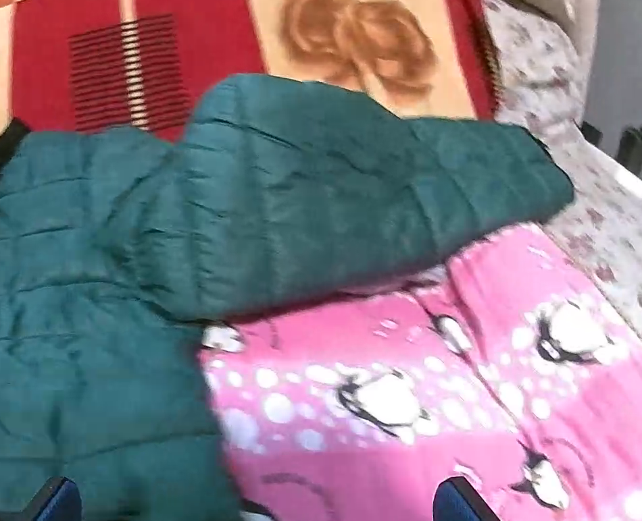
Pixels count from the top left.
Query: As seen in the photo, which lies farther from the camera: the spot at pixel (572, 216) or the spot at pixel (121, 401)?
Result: the spot at pixel (572, 216)
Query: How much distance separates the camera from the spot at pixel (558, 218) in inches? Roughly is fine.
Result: around 15 inches
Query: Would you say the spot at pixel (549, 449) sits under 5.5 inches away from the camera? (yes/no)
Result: no
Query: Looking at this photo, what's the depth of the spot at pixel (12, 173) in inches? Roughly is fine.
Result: around 12 inches
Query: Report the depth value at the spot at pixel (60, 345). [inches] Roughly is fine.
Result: around 8 inches
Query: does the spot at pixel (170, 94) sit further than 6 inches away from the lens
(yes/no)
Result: yes
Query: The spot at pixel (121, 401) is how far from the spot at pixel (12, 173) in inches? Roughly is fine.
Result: around 10 inches
